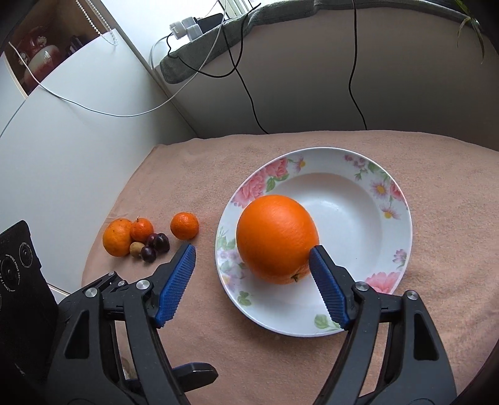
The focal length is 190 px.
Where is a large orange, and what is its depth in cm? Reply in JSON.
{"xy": [276, 232], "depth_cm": 11.8}
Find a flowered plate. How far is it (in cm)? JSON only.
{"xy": [356, 204], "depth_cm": 16.3}
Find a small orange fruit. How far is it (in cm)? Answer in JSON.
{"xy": [184, 225], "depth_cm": 22.3}
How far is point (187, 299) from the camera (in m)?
0.189
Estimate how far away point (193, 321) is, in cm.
16.9
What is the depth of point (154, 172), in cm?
39.7
